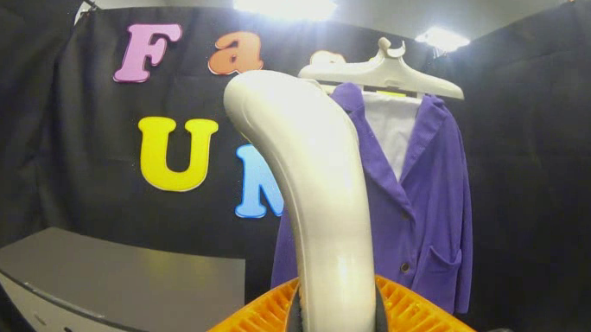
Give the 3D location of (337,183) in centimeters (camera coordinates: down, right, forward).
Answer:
(0.8, 1.7, 11.3)

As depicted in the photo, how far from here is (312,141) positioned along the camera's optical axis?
0.117 meters

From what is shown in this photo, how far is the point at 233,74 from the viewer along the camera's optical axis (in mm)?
1029

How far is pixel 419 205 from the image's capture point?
0.488m

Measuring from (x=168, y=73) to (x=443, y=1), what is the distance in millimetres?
2762

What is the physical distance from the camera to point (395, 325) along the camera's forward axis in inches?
3.39

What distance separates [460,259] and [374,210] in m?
0.217

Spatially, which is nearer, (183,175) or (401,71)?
(401,71)

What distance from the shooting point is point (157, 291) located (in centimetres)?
37.8

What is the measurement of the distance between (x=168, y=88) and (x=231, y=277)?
0.825 metres

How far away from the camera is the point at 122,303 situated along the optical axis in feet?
1.024

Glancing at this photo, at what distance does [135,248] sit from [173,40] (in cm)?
90.6

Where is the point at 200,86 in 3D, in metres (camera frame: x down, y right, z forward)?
(-0.335, -0.370, 0.994)

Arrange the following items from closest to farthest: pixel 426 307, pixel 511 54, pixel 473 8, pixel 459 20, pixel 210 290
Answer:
pixel 426 307 < pixel 210 290 < pixel 511 54 < pixel 473 8 < pixel 459 20

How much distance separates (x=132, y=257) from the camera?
489 mm

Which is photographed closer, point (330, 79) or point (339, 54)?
point (330, 79)

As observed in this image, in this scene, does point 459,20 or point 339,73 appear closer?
point 339,73

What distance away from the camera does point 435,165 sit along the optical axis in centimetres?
49.7

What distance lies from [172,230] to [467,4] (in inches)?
130.29

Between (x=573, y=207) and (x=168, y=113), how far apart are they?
1.353 meters

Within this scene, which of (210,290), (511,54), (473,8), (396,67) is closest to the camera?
(210,290)

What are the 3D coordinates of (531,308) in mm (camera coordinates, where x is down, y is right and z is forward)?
(522, 690, 523)

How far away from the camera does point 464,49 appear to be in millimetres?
995
